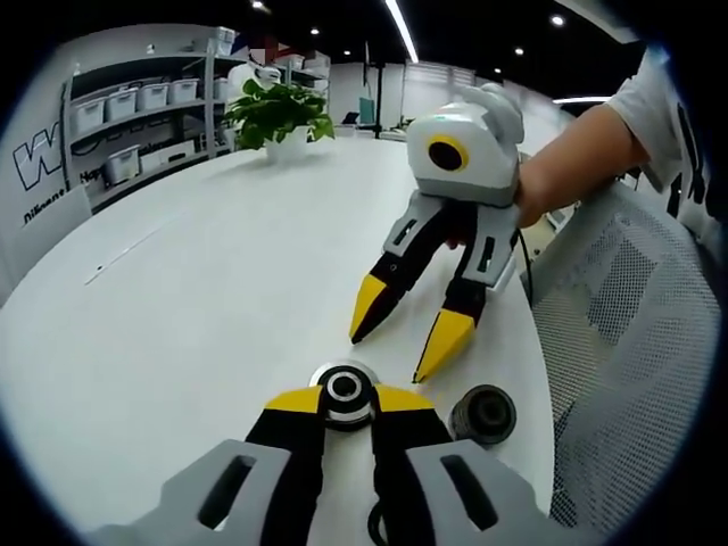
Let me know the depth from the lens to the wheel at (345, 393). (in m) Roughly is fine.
~0.12 metres

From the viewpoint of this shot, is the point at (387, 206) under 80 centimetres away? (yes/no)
yes

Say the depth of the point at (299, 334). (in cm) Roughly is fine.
~18 centimetres

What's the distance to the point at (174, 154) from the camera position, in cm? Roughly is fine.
~162 centimetres

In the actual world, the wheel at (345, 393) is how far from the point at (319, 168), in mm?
~639 millimetres

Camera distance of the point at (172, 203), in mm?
~431 millimetres

